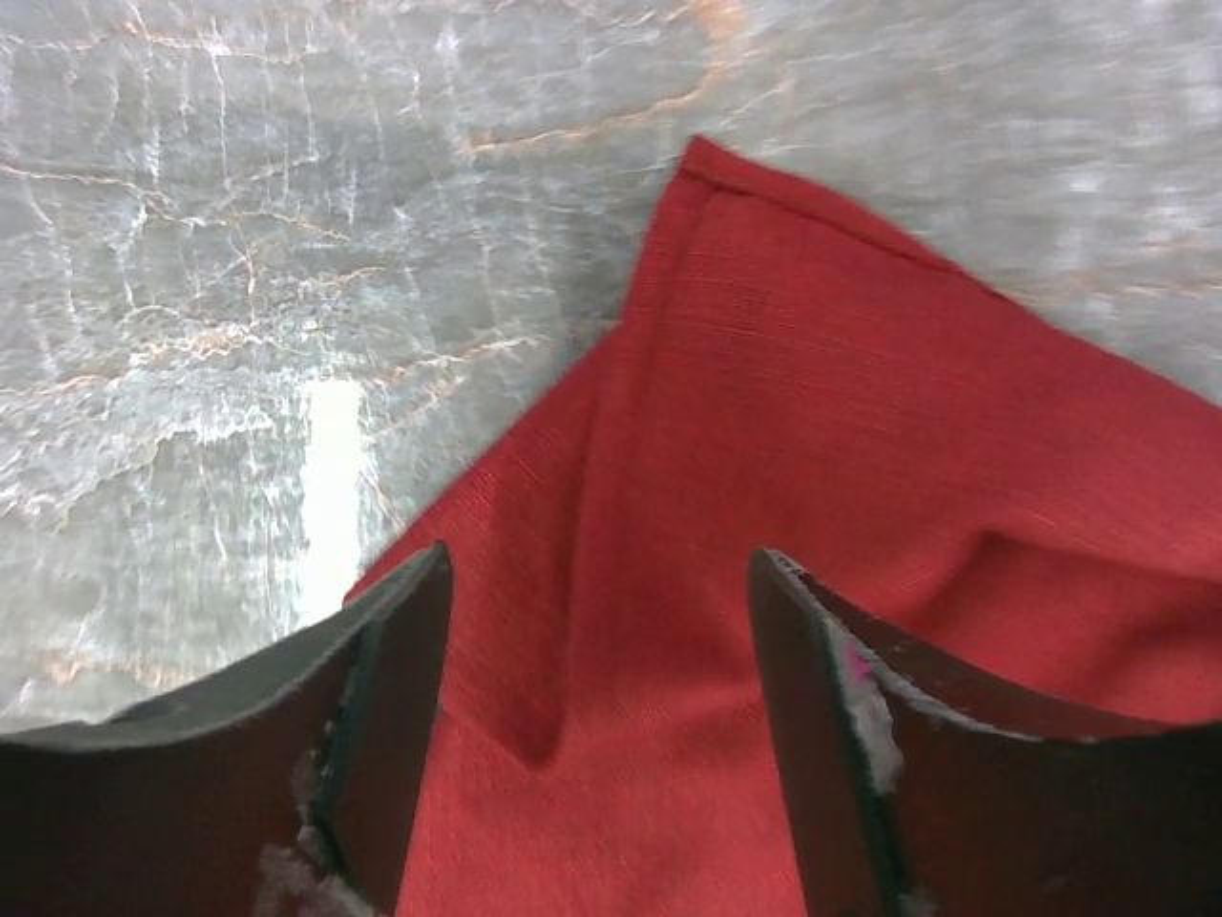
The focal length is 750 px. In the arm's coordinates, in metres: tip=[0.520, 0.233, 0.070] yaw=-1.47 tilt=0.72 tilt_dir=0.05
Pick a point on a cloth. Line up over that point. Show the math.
Cloth: at (808, 390)
Spot straight below the gripper: (593, 528)
Gap right in the picture ≈ 0.050 m
Gap up in the picture ≈ 0.032 m
Picture right, in the arm's axes = (cos(yaw), sin(yaw)) = (cos(-1.47), sin(-1.47)) = (0.101, -0.995)
Picture up, in the arm's axes = (-sin(yaw), cos(yaw)) = (0.995, 0.101)
Move = gap right * picture right + gap up * picture up = 0.050 * (0.101, -0.995) + 0.032 * (0.995, 0.101) = (0.037, -0.047) m
Goal = tip + move = (0.520, 0.233) + (0.037, -0.047) = (0.557, 0.186) m
Length of the move = sqrt(0.037^2 + (-0.047)^2) = 0.060 m
Lined up to begin with (within 0.02 m)? 0.060 >= 0.02, so no
